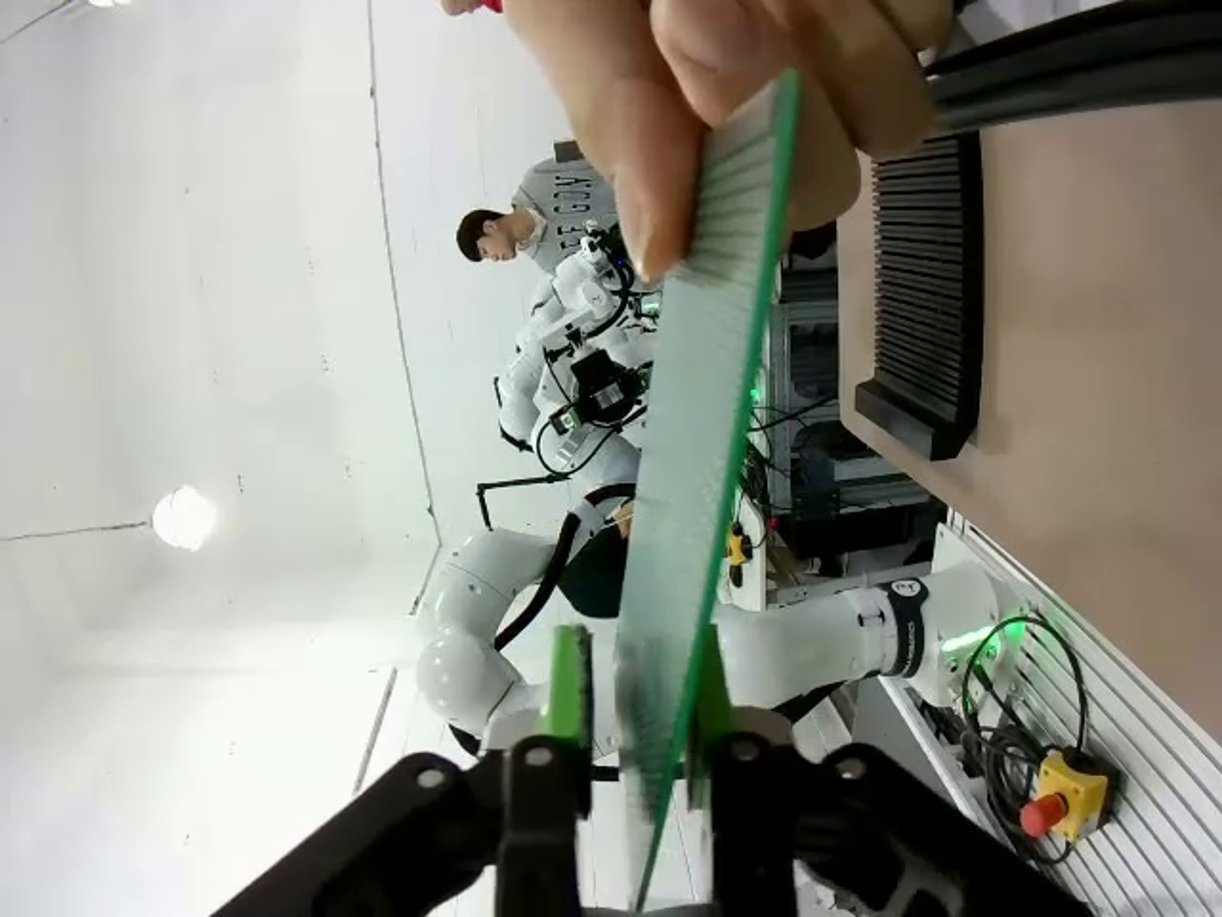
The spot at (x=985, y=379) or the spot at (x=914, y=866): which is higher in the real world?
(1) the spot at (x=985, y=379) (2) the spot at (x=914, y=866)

(2)

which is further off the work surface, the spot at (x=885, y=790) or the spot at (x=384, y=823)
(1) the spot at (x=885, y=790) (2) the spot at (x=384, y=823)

(2)

